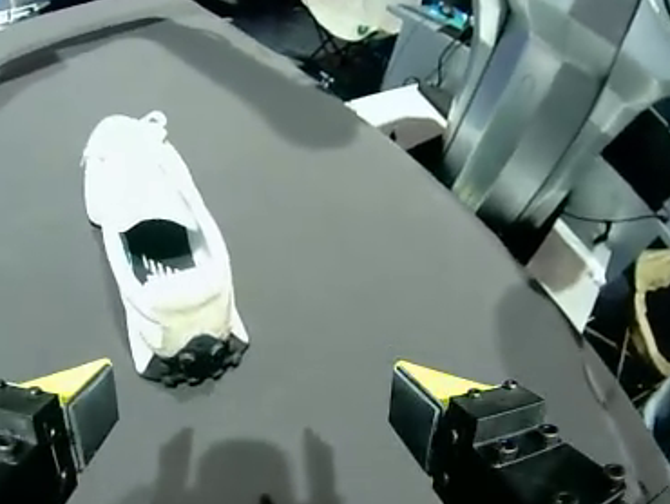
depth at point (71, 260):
0.296 metres
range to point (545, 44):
0.508 metres
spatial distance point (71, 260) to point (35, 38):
0.608 metres
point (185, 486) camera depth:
0.223 metres
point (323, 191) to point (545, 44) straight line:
0.475 metres
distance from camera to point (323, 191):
0.433 metres
